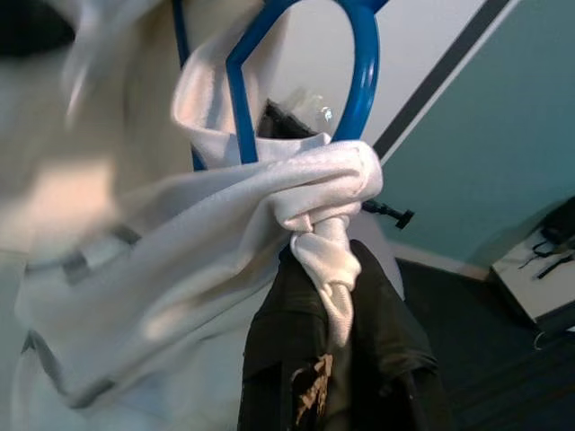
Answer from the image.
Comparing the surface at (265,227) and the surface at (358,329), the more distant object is the surface at (265,227).
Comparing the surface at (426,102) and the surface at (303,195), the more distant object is the surface at (426,102).
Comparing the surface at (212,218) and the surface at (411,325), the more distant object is the surface at (212,218).
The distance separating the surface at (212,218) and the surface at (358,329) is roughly 47mm.
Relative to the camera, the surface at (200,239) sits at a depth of 99mm.
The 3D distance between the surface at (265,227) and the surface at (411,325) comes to 40mm.
